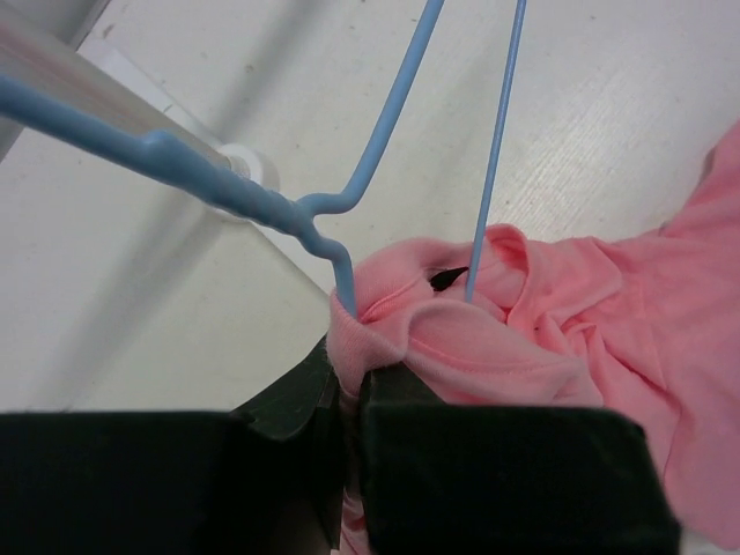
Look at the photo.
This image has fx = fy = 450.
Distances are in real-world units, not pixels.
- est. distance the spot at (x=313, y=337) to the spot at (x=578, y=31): 0.29 meters
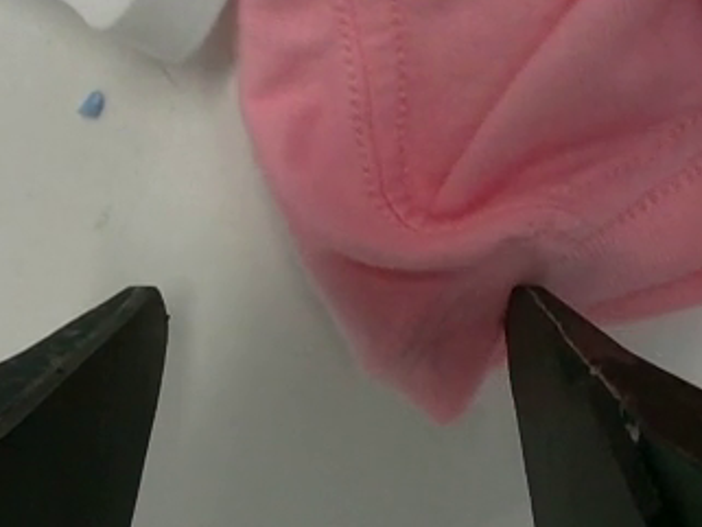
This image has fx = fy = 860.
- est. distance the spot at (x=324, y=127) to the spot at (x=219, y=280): 0.05 meters
